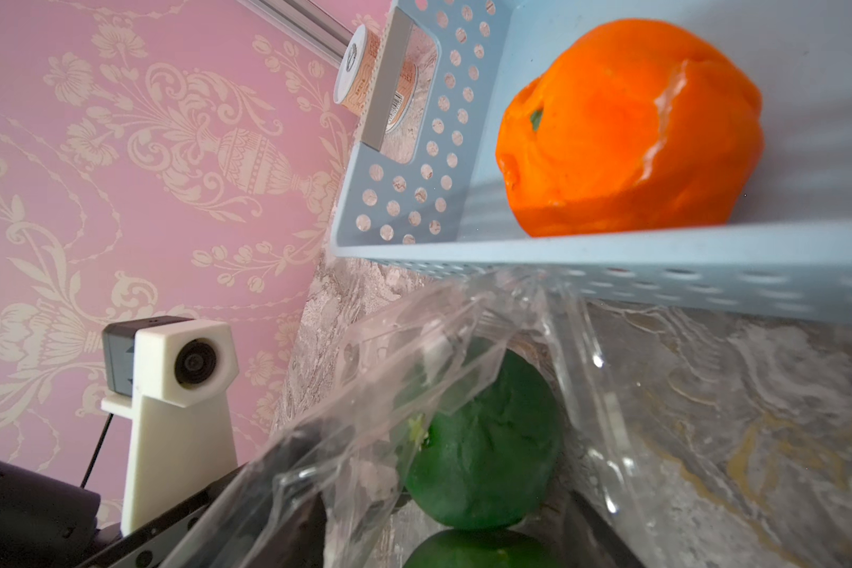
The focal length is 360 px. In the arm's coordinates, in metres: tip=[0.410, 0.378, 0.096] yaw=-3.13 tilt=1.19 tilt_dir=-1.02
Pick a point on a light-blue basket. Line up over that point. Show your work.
Light-blue basket: pixel (830, 245)
Spot straight below the gripper: (599, 513)
Offset right in the image ≈ 0.086 m
Offset up in the image ≈ 0.037 m
Image right, in the arm's axes = (cos(yaw), sin(yaw)) = (cos(-3.13), sin(-3.13)) = (-1.000, -0.012)
Image up, in the arm's axes = (-sin(yaw), cos(yaw)) = (0.012, -1.000)
Move = offset right × image right + offset up × image up = 0.086 × (-1.000, -0.012) + 0.037 × (0.012, -1.000) = (-0.086, -0.038) m
Goal = tip + move = (0.410, 0.378) + (-0.086, -0.038) = (0.324, 0.340) m
Distance to move = √((-0.086)² + (-0.038)²) = 0.094 m
Lined up already (within 0.02 m)? 0.094 ≥ 0.02, so no
